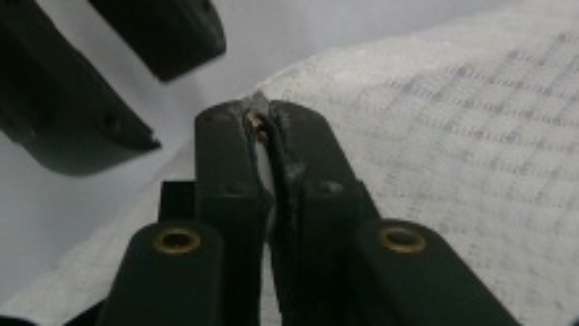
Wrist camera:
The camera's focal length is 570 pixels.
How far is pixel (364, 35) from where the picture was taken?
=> The depth is 16.9 cm.
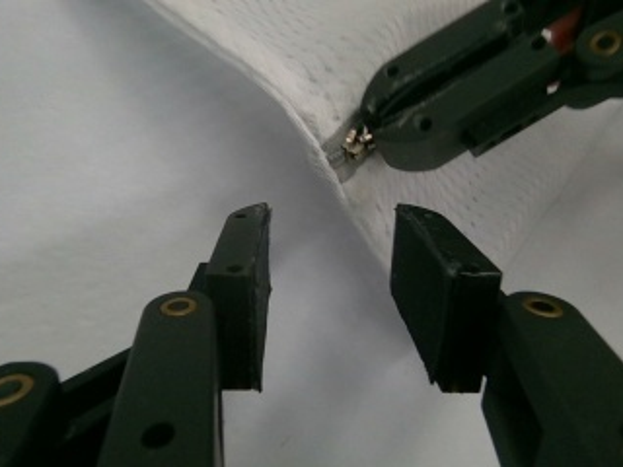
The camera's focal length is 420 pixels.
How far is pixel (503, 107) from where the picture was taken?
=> The depth is 9.9 cm.
